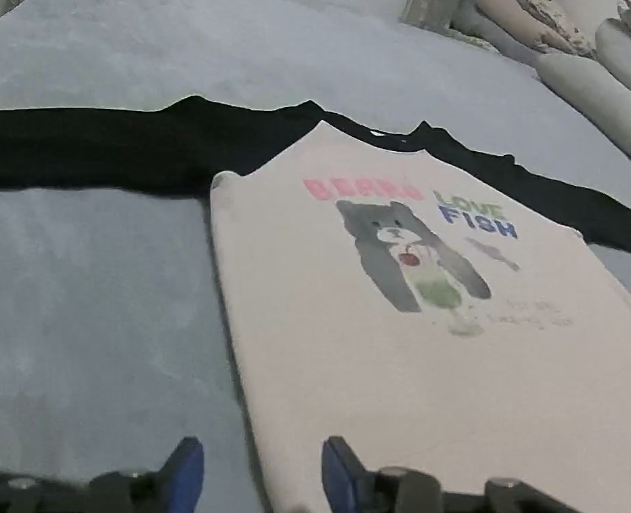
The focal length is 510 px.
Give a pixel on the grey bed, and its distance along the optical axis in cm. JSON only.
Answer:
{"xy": [61, 299], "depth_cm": 23.1}

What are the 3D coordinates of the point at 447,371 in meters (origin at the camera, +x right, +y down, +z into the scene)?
(0.074, 0.062, 0.268)

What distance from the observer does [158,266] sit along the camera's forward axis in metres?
0.275

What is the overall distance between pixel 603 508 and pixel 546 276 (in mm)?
217

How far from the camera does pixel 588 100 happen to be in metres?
1.235

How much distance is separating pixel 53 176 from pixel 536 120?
0.912m

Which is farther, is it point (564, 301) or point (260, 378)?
point (564, 301)

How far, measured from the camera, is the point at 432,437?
227 millimetres

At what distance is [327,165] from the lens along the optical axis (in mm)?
430

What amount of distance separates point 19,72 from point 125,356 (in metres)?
0.416

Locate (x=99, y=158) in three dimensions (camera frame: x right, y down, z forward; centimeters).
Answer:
(-15.2, -7.4, 33.3)

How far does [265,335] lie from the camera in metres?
0.250

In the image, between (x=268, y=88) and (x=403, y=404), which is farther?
(x=268, y=88)

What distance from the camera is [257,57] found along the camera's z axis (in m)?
0.688

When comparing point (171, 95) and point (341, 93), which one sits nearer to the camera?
point (171, 95)

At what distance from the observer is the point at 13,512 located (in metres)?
0.067

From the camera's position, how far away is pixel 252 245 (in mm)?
308

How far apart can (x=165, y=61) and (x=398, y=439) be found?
54.2cm
